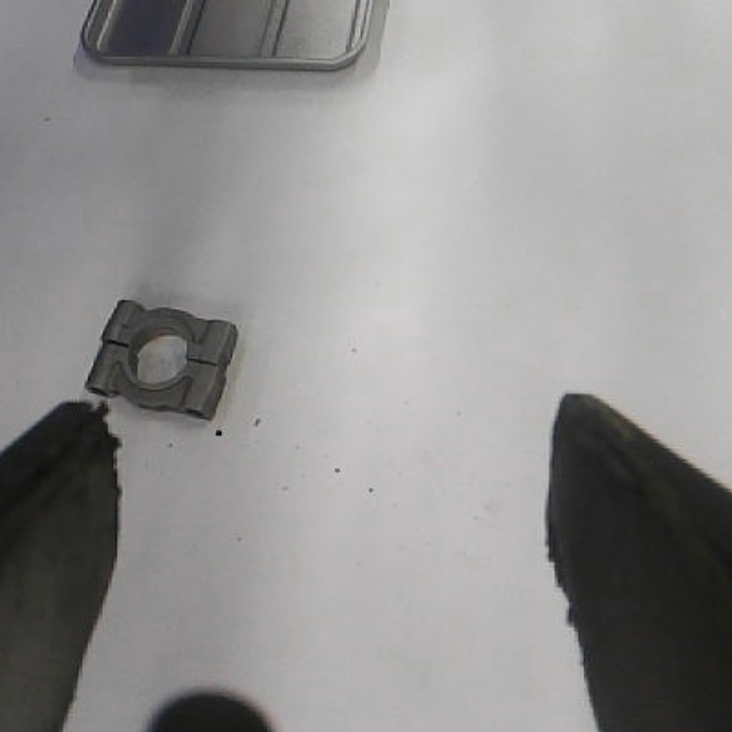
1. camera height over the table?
12.6 in.
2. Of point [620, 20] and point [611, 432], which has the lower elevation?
Point [620, 20].
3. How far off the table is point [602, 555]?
8.4 in.
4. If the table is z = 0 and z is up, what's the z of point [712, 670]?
9.1 in.
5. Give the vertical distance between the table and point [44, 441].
8.9 in.
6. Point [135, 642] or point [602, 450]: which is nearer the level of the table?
Point [135, 642].
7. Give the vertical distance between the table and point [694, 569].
9.1 in.
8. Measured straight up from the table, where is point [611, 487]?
8.6 in.
